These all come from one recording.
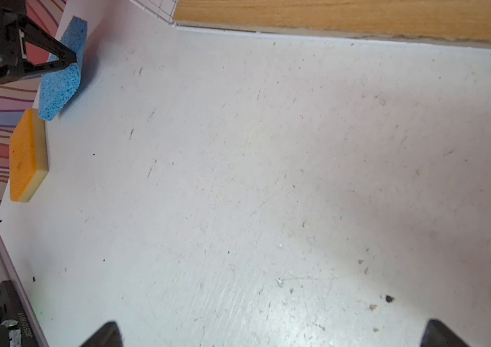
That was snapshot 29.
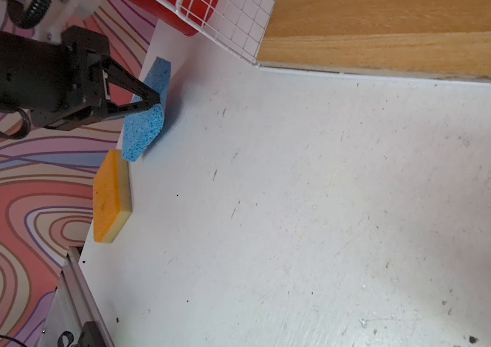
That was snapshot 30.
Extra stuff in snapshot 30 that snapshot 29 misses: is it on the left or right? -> Left
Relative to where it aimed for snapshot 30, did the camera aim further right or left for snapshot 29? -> Right
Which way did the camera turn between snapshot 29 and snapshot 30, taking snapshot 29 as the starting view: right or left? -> Left
